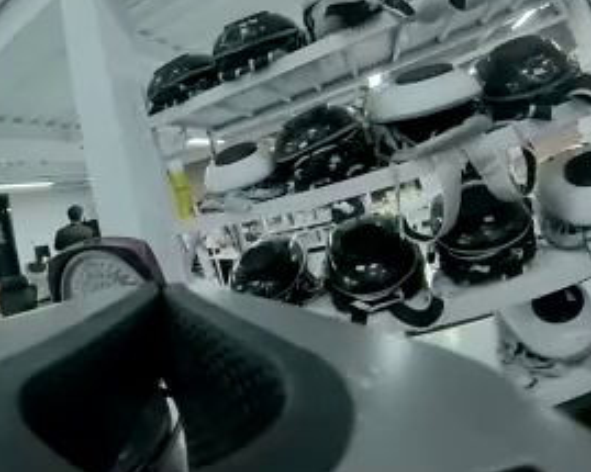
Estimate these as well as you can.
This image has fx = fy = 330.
depth of the cooker at column 374, row 262:
4 ft.
depth of pixel column 38, row 86:
7 ft.
depth of pixel column 240, row 218:
4 ft.
depth of pixel column 422, row 49:
5 ft.
